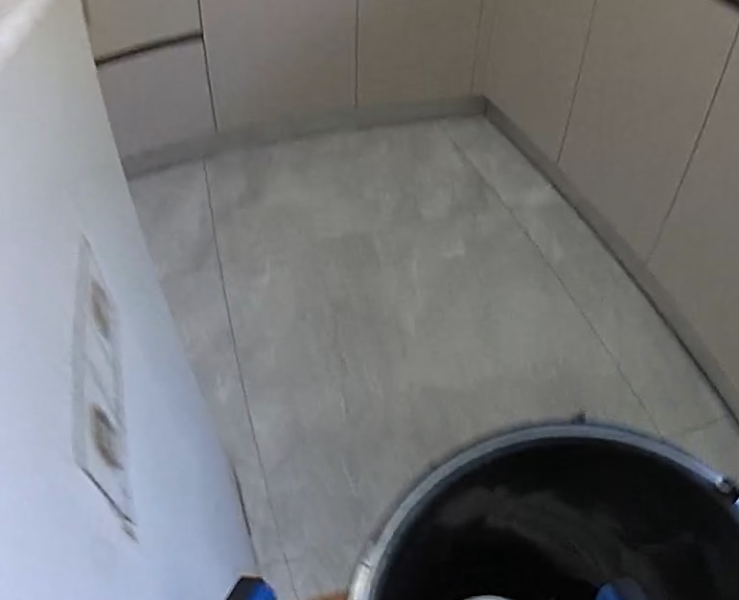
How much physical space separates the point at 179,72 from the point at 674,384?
60.38 inches

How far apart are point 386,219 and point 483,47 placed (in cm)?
73.6

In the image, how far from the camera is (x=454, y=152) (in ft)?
5.849

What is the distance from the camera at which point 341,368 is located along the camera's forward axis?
1.200m

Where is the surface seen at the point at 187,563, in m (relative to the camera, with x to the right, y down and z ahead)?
(-0.148, 0.198, 0.410)

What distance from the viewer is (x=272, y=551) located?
0.922m

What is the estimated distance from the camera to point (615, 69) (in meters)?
1.217

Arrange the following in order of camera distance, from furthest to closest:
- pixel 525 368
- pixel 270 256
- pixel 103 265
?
pixel 270 256, pixel 525 368, pixel 103 265

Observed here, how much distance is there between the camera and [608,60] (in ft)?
4.042

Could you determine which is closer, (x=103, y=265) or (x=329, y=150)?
(x=103, y=265)

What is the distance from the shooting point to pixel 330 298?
4.397ft

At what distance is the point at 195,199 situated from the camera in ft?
5.340

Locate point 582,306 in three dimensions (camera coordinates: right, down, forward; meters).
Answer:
(0.498, 0.002, 1.322)

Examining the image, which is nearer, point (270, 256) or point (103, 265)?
point (103, 265)

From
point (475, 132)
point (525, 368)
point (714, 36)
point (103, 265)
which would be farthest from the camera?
point (475, 132)

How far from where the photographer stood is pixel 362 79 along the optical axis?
5.768 ft

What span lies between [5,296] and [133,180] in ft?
5.480

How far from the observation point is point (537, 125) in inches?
63.72

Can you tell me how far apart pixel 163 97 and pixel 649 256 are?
1.386m

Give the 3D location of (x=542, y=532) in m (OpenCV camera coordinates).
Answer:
(0.120, 0.160, 0.372)

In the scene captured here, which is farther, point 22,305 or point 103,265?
point 103,265

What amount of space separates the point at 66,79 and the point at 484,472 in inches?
15.75

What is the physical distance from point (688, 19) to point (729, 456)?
913 mm
